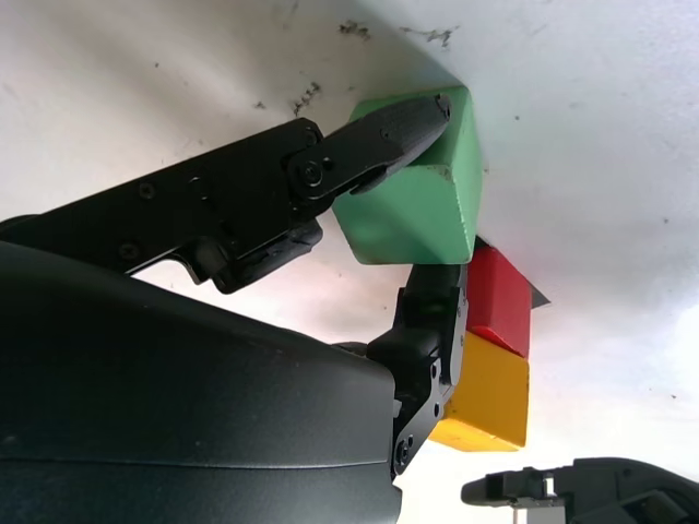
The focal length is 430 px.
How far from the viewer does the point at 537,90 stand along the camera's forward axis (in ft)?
0.510

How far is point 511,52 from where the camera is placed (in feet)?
0.481

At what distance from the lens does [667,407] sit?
13.80 inches

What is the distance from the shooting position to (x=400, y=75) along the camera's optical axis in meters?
0.164

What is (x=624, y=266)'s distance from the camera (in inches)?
8.76

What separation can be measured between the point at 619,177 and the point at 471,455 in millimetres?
563

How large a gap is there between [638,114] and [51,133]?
29.3 centimetres

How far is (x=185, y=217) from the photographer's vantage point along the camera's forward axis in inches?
3.17

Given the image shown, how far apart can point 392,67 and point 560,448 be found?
0.508 m

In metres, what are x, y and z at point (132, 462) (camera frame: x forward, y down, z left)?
(0.052, 0.024, 0.028)

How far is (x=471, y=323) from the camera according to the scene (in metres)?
0.212

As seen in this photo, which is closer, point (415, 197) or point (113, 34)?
point (415, 197)

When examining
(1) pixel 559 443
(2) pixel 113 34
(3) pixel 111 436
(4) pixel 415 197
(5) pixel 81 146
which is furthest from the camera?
(1) pixel 559 443

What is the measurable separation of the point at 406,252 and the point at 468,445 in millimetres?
121

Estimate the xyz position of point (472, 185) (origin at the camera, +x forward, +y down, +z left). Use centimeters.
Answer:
(15.7, -2.8, -4.1)

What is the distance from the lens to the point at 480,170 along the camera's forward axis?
179 millimetres

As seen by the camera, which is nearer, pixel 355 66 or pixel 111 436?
pixel 111 436

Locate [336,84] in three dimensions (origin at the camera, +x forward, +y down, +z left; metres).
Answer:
(0.174, -0.073, 0.009)

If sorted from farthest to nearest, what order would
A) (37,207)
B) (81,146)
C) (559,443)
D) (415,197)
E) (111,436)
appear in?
1. (559,443)
2. (37,207)
3. (81,146)
4. (415,197)
5. (111,436)

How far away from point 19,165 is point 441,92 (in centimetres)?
28.2

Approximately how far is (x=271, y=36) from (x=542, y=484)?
37.0 centimetres

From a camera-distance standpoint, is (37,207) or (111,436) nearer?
(111,436)

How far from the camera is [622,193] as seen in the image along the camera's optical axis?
0.184 m
